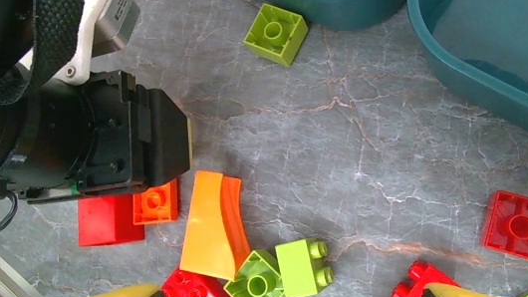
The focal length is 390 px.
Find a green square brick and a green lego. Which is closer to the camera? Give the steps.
Green square brick: pixel (307, 277), depth ≈ 22.0 cm
Green lego: pixel (278, 31), depth ≈ 27.5 cm
Depths: 22.0 < 27.5
Answer: green square brick
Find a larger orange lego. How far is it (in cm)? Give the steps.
Pixel: (216, 248)
Endpoints: (212, 276), (229, 177)
Apparent span = sqrt((229 - 212)^2 + (276 - 177)^2) = 100 px
Actual span ≈ 6.2 cm
Depth = focal length * actual span / apparent span = 390 * 6.2 / 100 = 24.2 cm
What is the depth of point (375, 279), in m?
0.239
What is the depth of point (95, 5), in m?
0.214
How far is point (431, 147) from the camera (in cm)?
24.4
